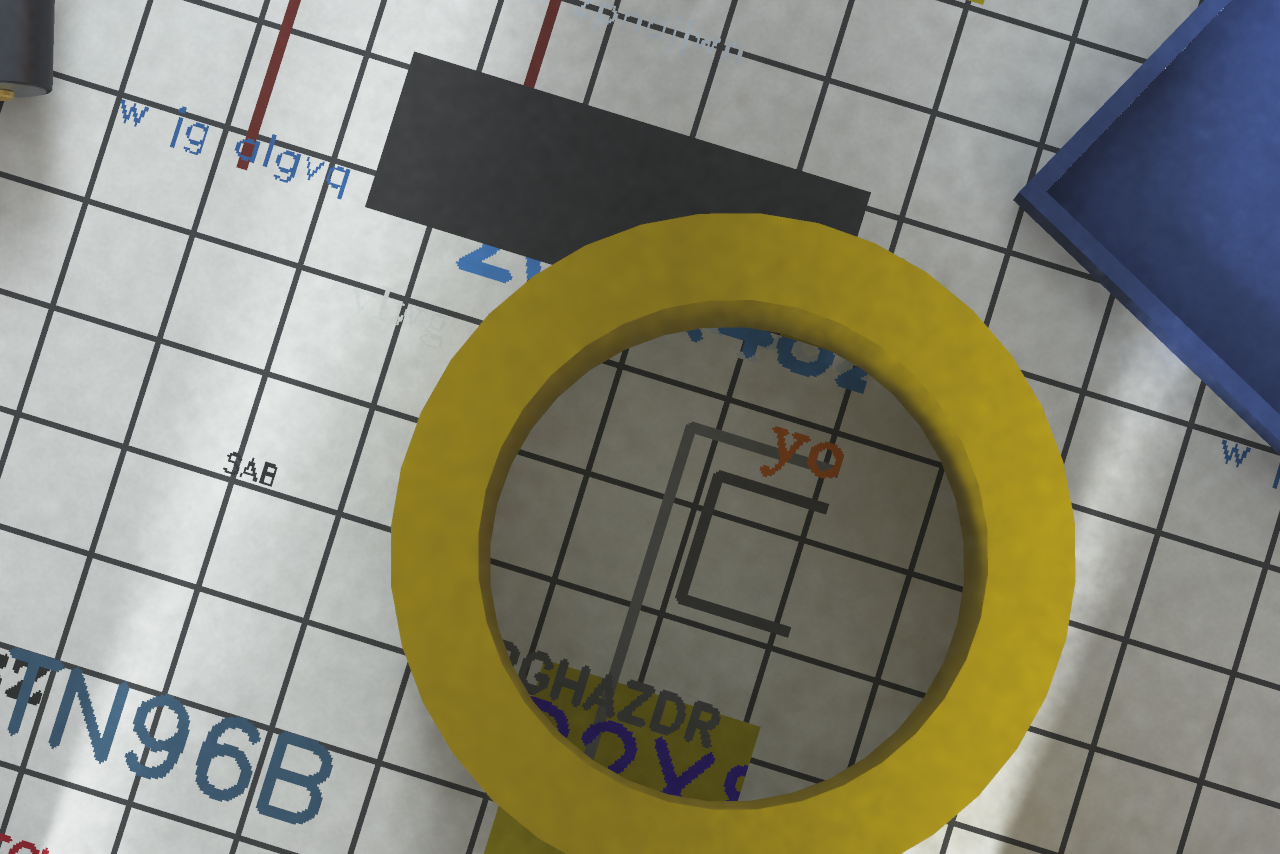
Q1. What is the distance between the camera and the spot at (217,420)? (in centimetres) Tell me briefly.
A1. From where the picture was taken, the spot at (217,420) is about 67.9 cm away.

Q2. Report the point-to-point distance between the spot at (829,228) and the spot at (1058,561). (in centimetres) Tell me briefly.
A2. As the crow flies, the spot at (829,228) to the spot at (1058,561) is 6.0 cm.

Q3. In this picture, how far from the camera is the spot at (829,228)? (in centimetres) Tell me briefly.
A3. The z-distance from the camera to the spot at (829,228) is 63.3 cm.

